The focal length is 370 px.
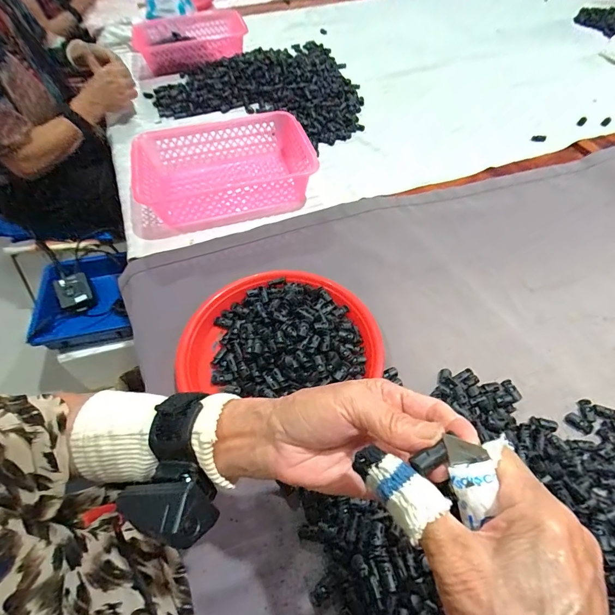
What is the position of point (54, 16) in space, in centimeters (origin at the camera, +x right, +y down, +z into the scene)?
(-99.7, -114.7, 143.8)

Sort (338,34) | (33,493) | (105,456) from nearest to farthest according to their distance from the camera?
(33,493)
(105,456)
(338,34)

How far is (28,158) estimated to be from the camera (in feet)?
2.486

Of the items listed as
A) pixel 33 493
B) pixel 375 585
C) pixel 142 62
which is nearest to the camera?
pixel 33 493

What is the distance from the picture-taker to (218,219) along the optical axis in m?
0.664

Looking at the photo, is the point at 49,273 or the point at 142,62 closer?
the point at 49,273

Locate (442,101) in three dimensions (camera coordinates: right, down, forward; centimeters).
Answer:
(32.3, -49.4, 87.5)

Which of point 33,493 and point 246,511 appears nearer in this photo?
point 33,493

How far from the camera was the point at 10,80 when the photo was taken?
74.1 centimetres

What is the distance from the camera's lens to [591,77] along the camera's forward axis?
95.9 cm

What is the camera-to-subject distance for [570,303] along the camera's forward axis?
54.6cm

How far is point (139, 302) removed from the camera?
0.597 m

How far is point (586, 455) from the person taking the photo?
0.410 meters

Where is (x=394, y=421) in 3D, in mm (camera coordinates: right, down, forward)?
(47, 62, 199)

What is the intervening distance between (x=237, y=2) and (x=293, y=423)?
190.8 cm

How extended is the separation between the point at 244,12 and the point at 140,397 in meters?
1.585

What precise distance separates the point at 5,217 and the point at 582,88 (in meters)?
1.498

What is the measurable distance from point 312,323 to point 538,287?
14.39 inches

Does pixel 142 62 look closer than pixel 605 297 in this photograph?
No

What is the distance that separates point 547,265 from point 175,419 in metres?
0.599

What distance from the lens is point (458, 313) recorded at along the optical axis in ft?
1.778

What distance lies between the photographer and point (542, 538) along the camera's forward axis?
0.479 ft

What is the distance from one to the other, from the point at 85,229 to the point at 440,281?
915mm
